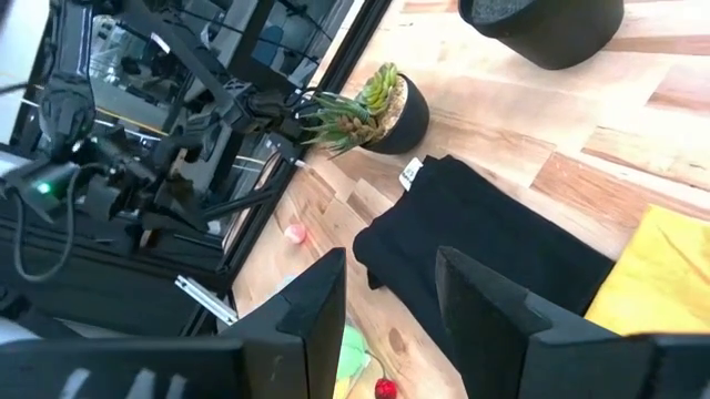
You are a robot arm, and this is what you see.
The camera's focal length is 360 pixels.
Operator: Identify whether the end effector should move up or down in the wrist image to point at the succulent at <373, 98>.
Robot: Up.
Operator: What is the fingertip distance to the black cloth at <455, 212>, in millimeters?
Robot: 265 mm.
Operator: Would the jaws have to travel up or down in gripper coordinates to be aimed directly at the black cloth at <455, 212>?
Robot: Down.
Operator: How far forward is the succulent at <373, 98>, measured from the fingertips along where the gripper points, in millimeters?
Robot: 355 mm.
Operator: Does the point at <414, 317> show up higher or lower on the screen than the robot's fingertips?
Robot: Lower.
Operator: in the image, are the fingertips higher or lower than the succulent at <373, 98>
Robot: Lower.
